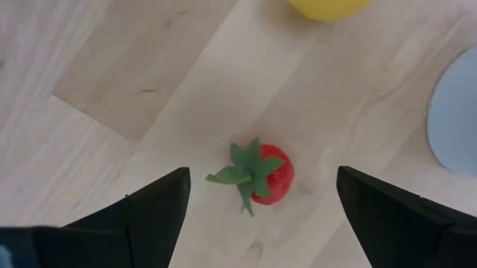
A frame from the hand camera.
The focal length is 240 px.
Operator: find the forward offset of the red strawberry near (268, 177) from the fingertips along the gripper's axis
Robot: 10 millimetres
